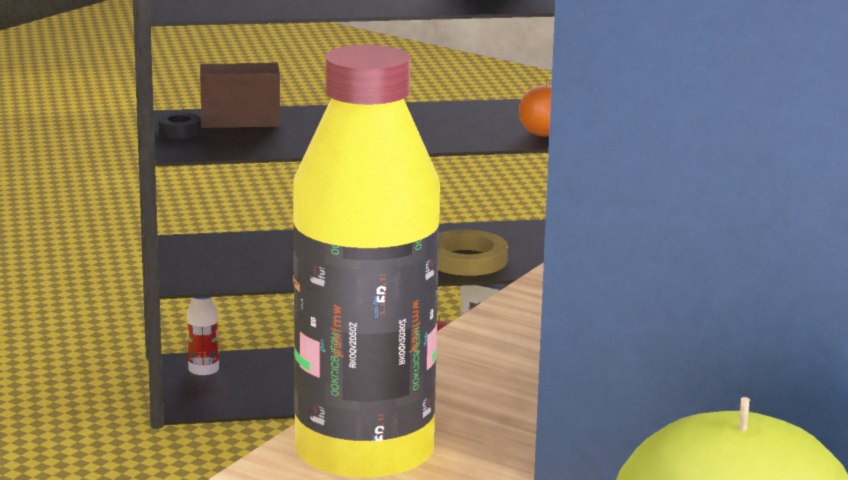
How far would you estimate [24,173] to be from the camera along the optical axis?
3.670 m

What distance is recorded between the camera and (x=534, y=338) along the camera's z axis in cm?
85.2

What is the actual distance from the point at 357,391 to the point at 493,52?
12.252 ft

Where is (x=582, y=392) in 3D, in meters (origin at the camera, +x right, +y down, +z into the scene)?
(0.057, 0.054, 0.711)

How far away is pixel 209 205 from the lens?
11.593 ft

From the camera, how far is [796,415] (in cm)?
67.5

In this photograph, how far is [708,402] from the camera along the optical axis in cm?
68.9

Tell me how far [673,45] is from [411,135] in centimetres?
10.5

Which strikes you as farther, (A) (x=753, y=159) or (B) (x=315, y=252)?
(B) (x=315, y=252)

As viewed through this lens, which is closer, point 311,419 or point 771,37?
point 771,37

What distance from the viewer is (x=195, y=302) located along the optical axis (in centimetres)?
284.7

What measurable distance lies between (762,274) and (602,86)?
82mm

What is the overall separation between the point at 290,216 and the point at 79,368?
2.249 feet

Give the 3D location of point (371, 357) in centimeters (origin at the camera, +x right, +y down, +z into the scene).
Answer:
(-1.9, 4.2, 71.6)

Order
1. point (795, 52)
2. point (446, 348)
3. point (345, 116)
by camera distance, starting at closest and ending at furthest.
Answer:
1. point (795, 52)
2. point (345, 116)
3. point (446, 348)

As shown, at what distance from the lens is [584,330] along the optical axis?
2.305 ft

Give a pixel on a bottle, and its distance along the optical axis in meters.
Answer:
(365, 274), 0.704 meters

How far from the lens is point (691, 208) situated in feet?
2.192
